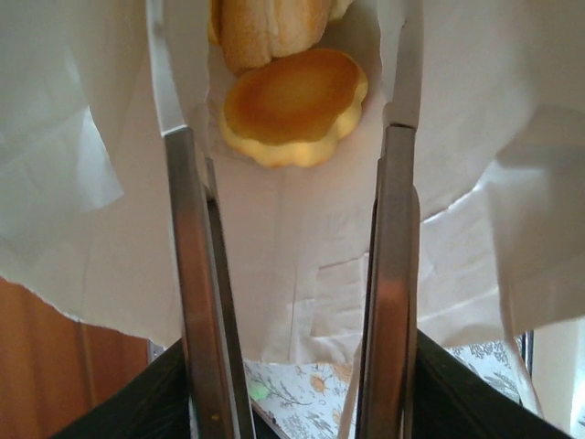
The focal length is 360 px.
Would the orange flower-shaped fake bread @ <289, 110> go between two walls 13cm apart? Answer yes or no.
yes
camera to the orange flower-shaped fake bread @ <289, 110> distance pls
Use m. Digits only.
0.202
